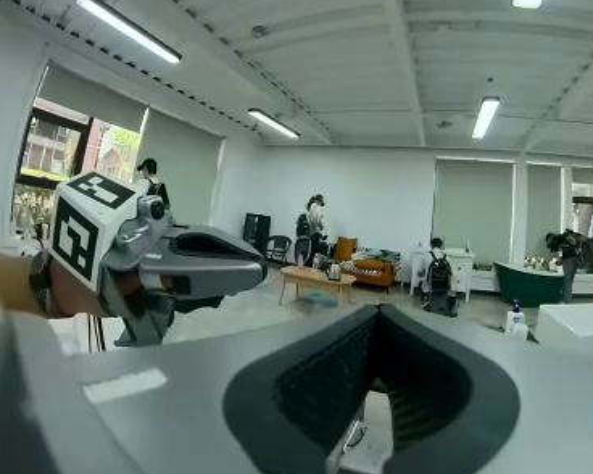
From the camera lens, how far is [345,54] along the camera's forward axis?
207.5 centimetres

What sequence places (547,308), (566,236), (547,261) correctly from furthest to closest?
(547,261), (566,236), (547,308)

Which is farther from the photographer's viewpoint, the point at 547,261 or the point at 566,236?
the point at 547,261

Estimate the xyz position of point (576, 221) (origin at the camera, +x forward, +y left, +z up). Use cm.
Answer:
(260.7, -505.3, 0.2)

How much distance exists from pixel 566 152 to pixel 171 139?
7.296 metres

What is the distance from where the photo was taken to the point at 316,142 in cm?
516.3

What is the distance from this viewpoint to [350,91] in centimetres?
284.1

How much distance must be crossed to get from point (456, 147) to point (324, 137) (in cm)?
259.9

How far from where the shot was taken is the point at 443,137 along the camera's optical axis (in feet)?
11.850

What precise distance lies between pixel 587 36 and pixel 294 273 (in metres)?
4.083

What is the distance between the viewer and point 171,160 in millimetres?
4497

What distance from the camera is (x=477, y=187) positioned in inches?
142.57

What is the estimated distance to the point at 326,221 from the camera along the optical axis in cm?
519.7

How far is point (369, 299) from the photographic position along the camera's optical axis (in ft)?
12.154

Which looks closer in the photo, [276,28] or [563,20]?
[563,20]

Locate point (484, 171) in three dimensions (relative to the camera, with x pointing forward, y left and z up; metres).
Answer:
(3.522, -3.457, 1.145)

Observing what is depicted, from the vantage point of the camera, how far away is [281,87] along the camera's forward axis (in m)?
3.163

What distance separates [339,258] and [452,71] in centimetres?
374.1

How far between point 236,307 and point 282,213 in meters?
2.897

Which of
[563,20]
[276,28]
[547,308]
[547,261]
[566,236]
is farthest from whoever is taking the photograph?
[547,261]

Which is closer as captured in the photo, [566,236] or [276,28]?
[276,28]

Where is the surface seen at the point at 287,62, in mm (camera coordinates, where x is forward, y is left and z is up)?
(2465, 227, 1987)

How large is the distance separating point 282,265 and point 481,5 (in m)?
5.378
